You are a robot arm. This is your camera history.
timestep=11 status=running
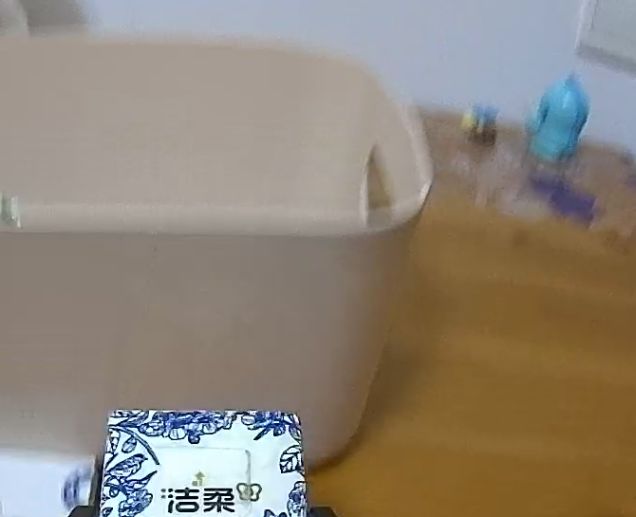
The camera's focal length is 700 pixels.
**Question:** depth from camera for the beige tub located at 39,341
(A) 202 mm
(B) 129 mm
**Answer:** (A)

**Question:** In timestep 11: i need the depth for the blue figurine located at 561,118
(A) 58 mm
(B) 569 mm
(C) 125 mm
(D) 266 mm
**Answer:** (B)

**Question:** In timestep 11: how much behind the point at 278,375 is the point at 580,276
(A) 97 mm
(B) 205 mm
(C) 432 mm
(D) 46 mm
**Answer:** (B)

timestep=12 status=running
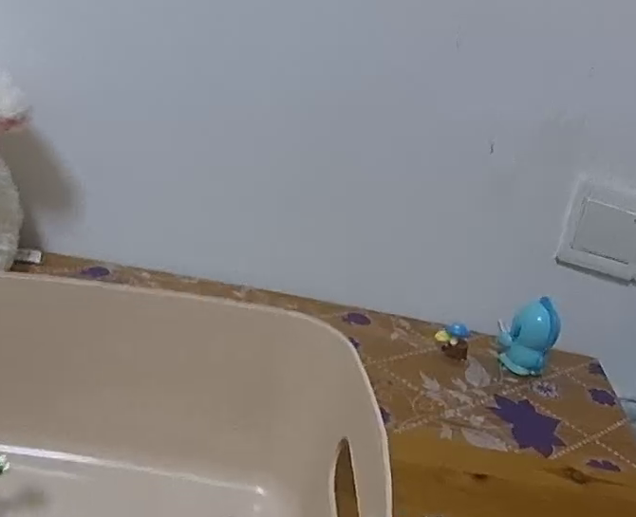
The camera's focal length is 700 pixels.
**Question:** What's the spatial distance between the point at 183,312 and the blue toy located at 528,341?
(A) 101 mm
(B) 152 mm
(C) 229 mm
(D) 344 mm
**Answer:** (D)

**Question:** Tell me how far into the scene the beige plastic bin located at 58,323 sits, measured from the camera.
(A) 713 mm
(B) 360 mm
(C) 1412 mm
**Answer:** (B)

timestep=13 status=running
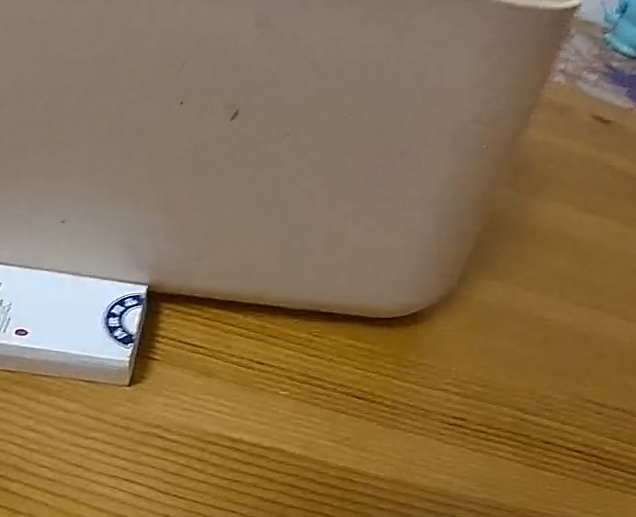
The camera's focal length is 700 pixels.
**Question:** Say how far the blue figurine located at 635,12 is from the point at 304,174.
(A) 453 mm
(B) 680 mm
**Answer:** (A)

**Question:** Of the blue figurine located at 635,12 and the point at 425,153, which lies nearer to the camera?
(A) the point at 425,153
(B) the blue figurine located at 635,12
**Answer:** (A)

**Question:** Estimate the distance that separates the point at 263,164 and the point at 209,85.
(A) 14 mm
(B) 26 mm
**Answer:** (B)

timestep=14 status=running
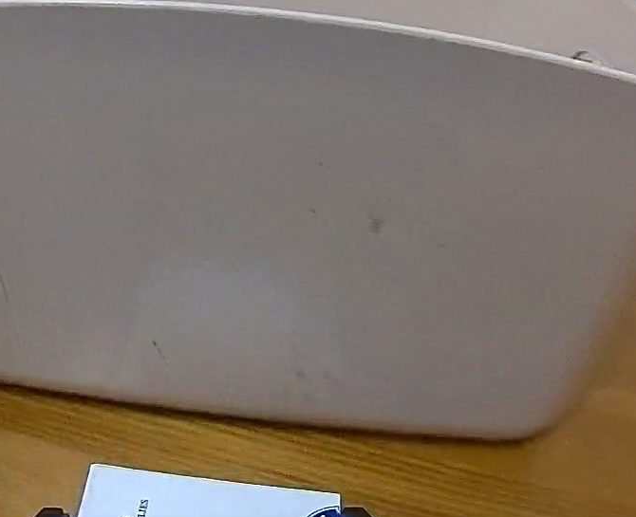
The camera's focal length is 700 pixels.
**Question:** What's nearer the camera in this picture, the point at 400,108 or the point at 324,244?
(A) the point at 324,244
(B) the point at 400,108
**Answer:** (B)

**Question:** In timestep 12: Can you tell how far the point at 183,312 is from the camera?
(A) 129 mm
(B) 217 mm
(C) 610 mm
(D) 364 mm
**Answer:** (D)

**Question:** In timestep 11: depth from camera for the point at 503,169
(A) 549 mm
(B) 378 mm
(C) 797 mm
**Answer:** (A)

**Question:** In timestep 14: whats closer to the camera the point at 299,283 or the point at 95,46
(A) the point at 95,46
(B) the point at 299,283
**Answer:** (A)

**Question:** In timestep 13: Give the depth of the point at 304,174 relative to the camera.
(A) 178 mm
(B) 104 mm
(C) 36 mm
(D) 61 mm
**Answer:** (A)

